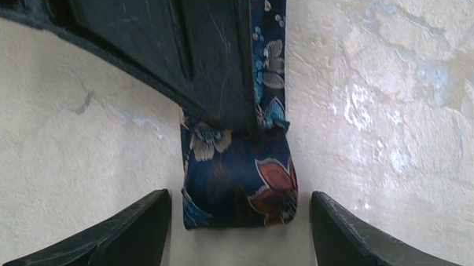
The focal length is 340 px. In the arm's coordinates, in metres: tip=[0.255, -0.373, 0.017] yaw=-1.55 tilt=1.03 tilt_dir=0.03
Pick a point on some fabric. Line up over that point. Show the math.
Fabric: at (240, 182)
Going straight down, the gripper lands at: (239, 198)
Offset right in the picture ≈ 0.002 m
Offset up in the picture ≈ 0.006 m
Picture right, in the arm's axes = (cos(yaw), sin(yaw)) = (cos(-1.55), sin(-1.55)) = (0.021, -1.000)
Picture up, in the arm's axes = (-sin(yaw), cos(yaw)) = (1.000, 0.021)
Move = offset right · picture right + offset up · picture up = 0.002 · (0.021, -1.000) + 0.006 · (1.000, 0.021) = (0.006, -0.002) m
Goal = tip + move = (0.255, -0.373) + (0.006, -0.002) = (0.261, -0.375) m
Distance to move = √(0.006² + (-0.002)²) = 0.006 m
Lined up to begin with (within 0.02 m)? 0.006 < 0.02, so yes
